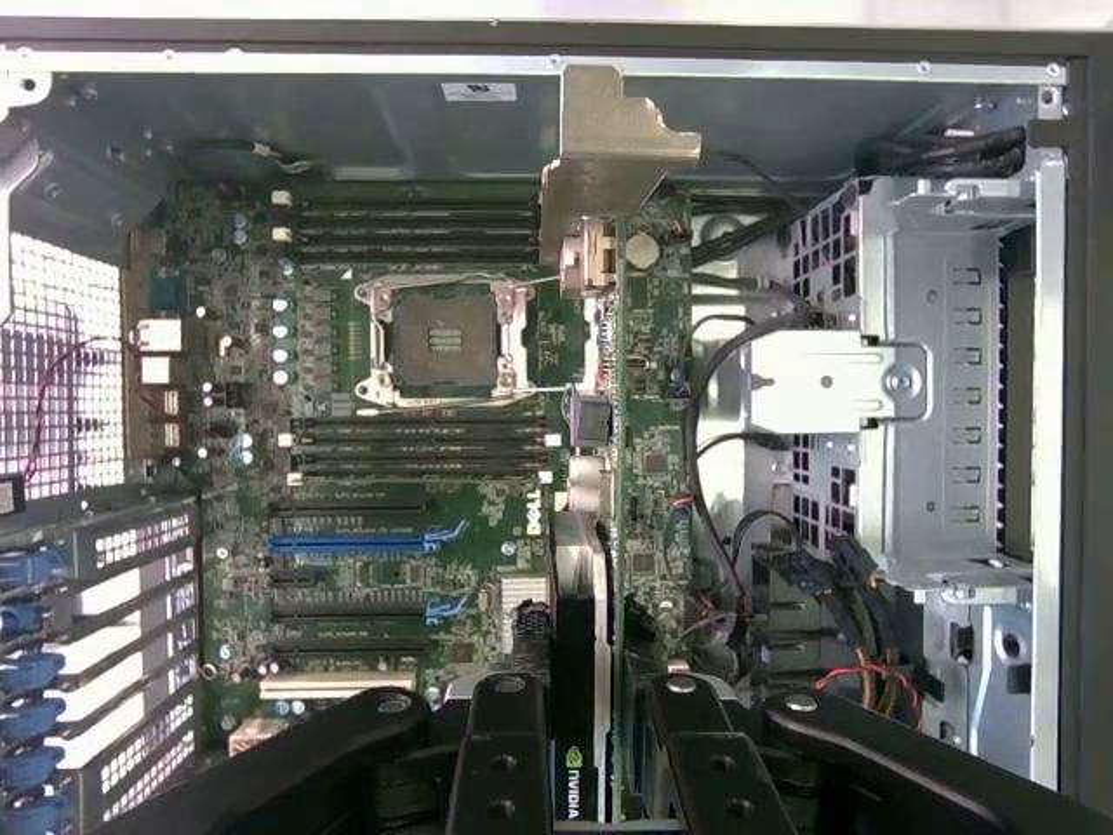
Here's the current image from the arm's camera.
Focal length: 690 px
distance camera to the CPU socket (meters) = 0.39
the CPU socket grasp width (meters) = 0.09
